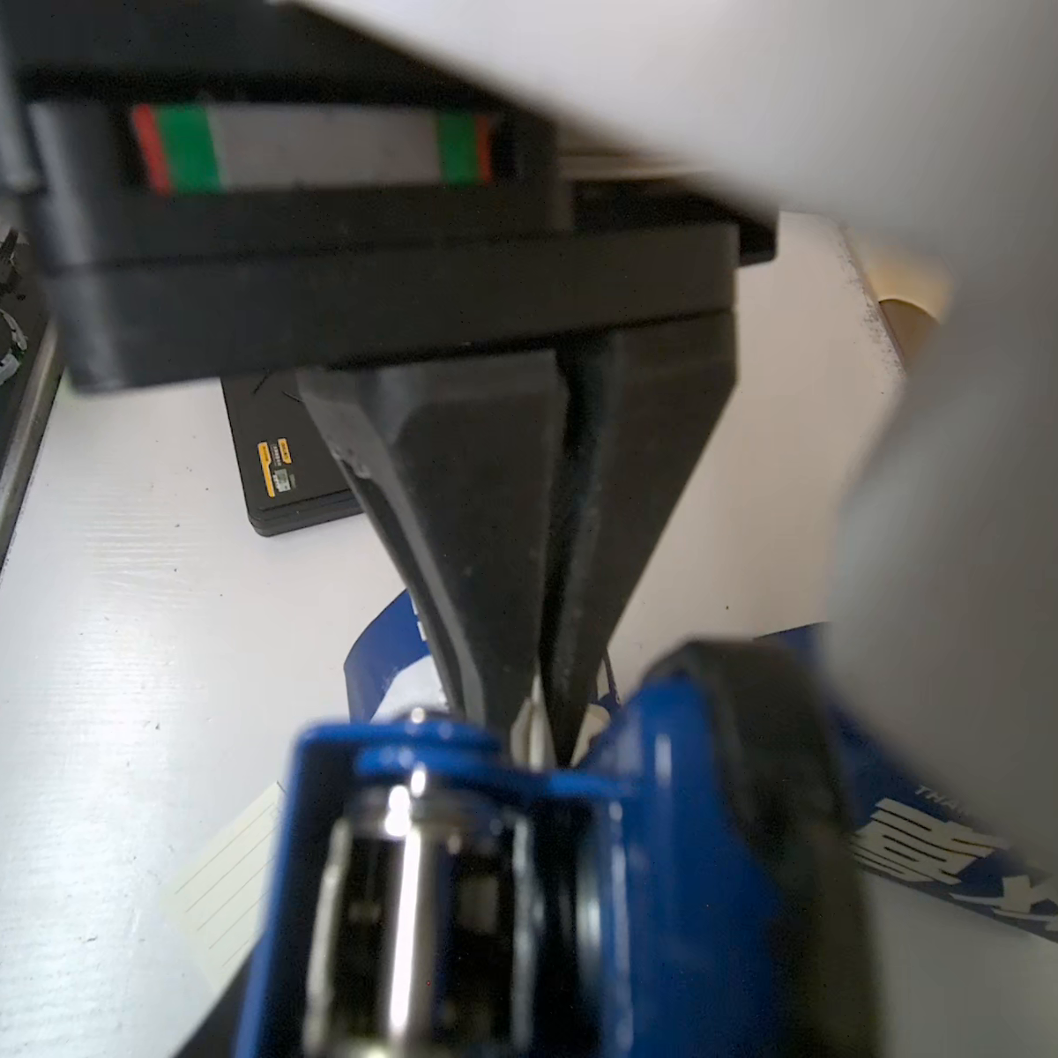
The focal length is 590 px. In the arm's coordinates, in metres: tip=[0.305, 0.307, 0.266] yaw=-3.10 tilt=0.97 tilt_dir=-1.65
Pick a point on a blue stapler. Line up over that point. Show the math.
Blue stapler: at (529, 872)
Spot straight below the gripper: (394, 859)
Error right in the picture: about -0.004 m
Error up in the picture: about -0.002 m
Picture right, in the arm's axes = (cos(yaw), sin(yaw)) = (cos(-3.10), sin(-3.10)) = (-0.999, -0.042)
Picture up, in the arm's axes = (-sin(yaw), cos(yaw)) = (0.042, -0.999)
Move = error right * picture right + error up * picture up = -0.004 * (-0.999, -0.042) + (-0.002) * (0.042, -0.999) = (0.004, 0.002) m
New position = tip + move = (0.305, 0.307) + (0.004, 0.002) = (0.309, 0.309) m
Length of the move = sqrt(0.004^2 + 0.002^2) = 0.004 m
Already lined up (within 0.02 m)? 0.004 < 0.02, so yes
